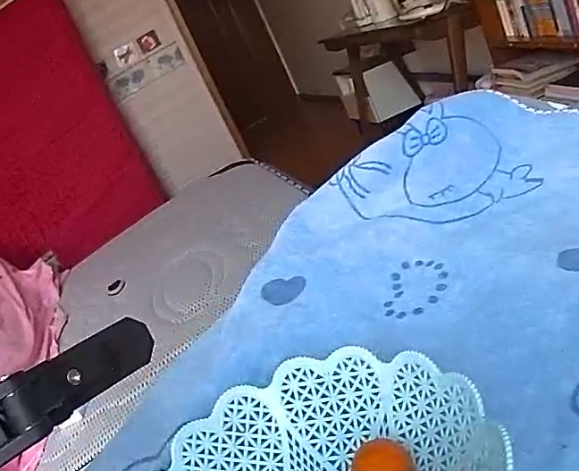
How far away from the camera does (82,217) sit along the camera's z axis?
328.5 centimetres

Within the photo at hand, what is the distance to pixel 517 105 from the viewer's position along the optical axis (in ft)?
1.82

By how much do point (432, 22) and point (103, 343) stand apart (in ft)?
7.05

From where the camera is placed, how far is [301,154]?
3888 millimetres

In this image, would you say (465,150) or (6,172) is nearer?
(465,150)

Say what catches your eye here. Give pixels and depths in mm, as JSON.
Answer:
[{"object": "pale green lattice basket", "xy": [252, 448], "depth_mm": 327}]

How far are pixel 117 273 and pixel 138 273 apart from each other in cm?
19.7

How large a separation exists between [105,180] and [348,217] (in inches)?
123.22

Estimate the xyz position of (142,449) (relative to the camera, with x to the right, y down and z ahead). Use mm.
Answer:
(-110, 144, 362)

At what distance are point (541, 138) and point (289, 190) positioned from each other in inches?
60.25

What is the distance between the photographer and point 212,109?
382.7 centimetres

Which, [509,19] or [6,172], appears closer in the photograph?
[509,19]

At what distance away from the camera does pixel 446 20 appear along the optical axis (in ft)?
6.64

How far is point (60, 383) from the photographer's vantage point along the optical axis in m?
0.16

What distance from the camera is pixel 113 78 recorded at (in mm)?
3595

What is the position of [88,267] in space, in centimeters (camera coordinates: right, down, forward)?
(-96.7, 10.5, 251.7)

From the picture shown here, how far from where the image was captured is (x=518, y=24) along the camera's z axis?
1.91 m

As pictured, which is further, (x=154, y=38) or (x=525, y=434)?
(x=154, y=38)
